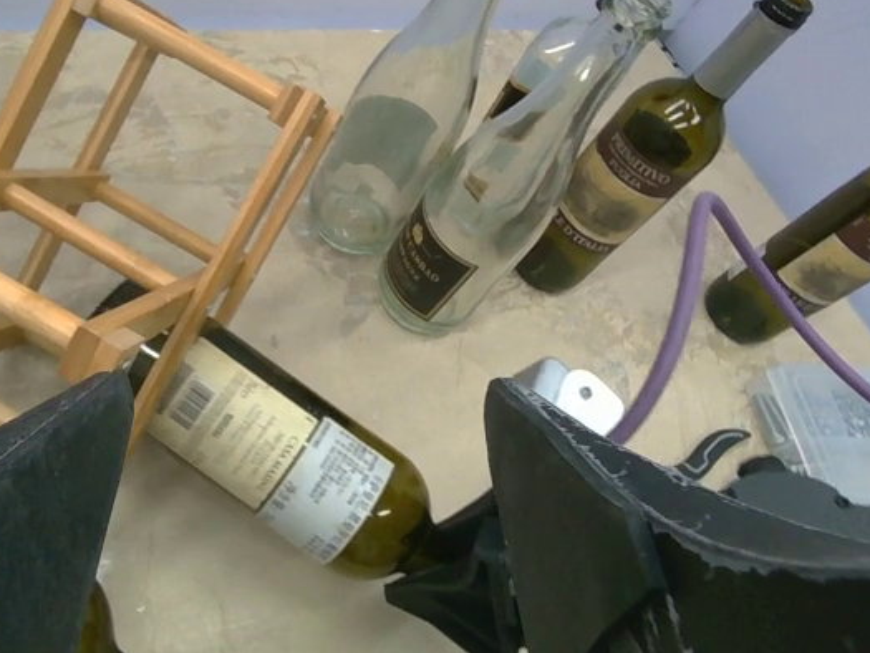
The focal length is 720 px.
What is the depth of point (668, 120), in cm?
48.4
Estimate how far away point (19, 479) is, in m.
0.095
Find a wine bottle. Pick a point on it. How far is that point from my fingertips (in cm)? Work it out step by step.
Where the fingertips would meet: pixel (306, 390), depth ~ 14.8 cm
Wine bottle: pixel (476, 222), depth ~ 45.7 cm
Forward = object depth - fingertip depth = 45.7 - 14.8 = 30.9 cm
Right of the fingertips ~ 9.3 cm
Down from the fingertips ~ -5.5 cm
Total distance = sqrt(forward**2 + right**2 + down**2) = sqrt(30.9**2 + 9.3**2 + (-5.5)**2) = 32.7 cm
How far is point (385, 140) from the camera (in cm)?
49.7
